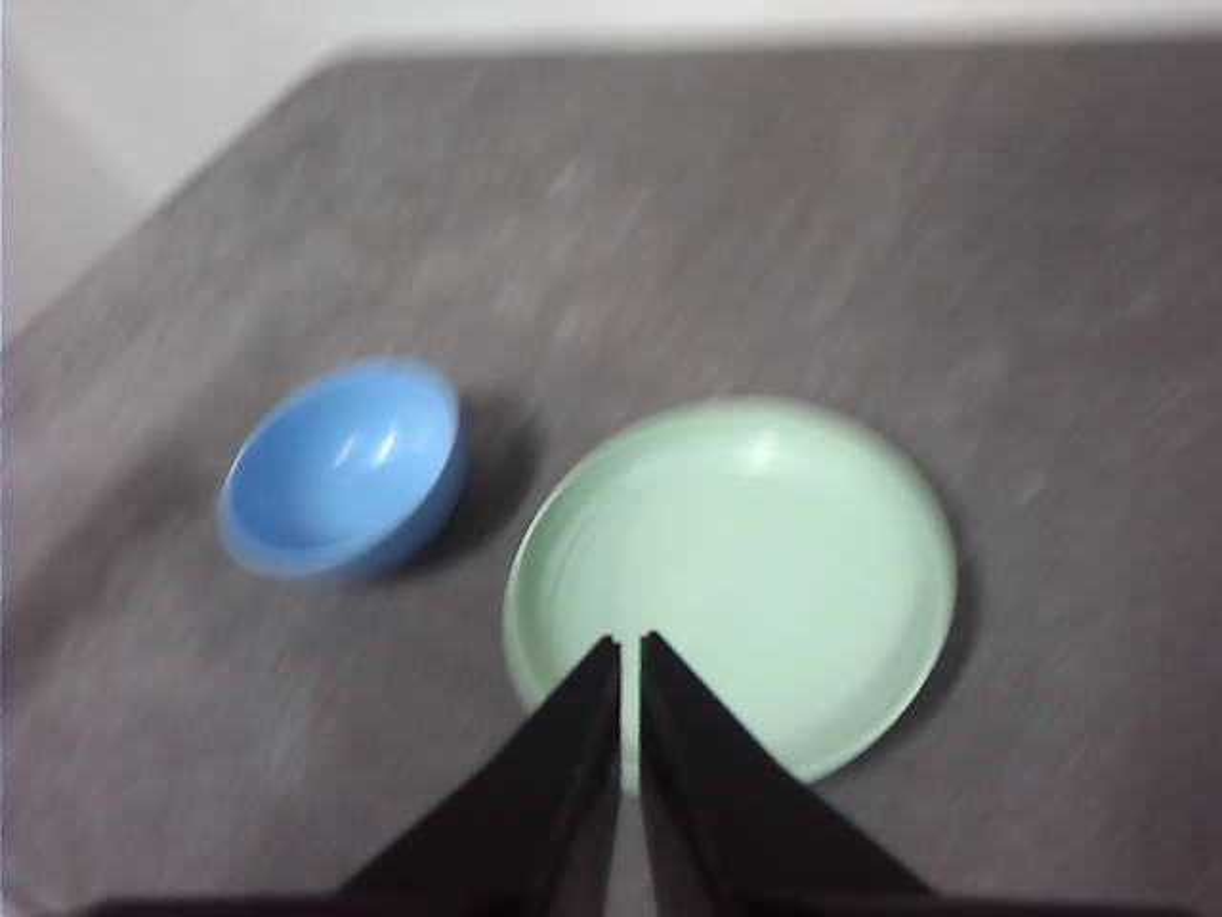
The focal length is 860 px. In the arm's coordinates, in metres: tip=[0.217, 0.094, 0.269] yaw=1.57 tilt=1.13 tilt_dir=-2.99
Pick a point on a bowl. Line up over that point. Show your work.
Bowl: pixel (344, 470)
Spot straight below the gripper: below the image
Gap right in the image: about -0.245 m
Gap up in the image: about 0.278 m
Image right, in the arm's axes = (cos(yaw), sin(yaw)) = (cos(1.57), sin(1.57)) = (0.001, 1.000)
Image up, in the arm's axes = (-sin(yaw), cos(yaw)) = (-1.000, 0.001)
Move = gap right * image right + gap up * image up = -0.245 * (0.001, 1.000) + 0.278 * (-1.000, 0.001) = (-0.278, -0.245) m
Target = tip + move = (0.217, 0.094) + (-0.278, -0.245) = (-0.061, -0.151) m
Length of the move = sqrt((-0.278)^2 + (-0.245)^2) = 0.371 m
Lined up before moving (within 0.02 m)? 0.371 >= 0.02, so no
